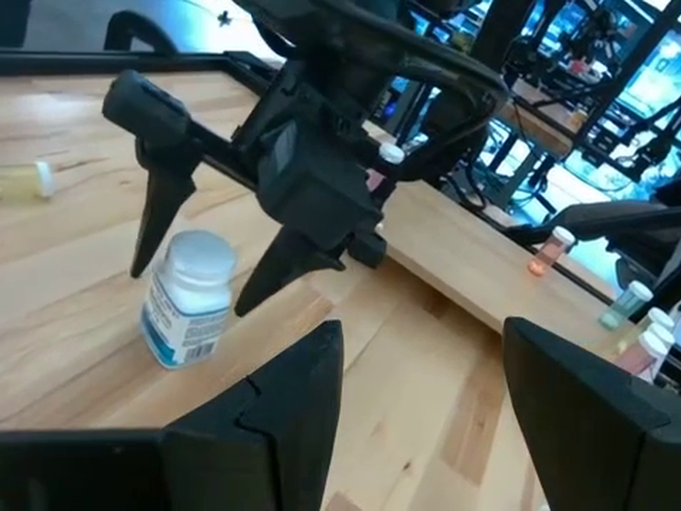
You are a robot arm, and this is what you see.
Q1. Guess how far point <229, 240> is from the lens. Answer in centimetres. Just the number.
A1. 43.3

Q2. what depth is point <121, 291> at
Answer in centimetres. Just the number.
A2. 34.1

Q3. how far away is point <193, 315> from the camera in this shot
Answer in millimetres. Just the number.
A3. 281

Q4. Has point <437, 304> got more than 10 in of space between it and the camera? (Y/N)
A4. Y

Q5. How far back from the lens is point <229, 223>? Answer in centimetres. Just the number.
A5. 45.3

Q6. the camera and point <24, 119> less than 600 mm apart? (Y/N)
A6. Y

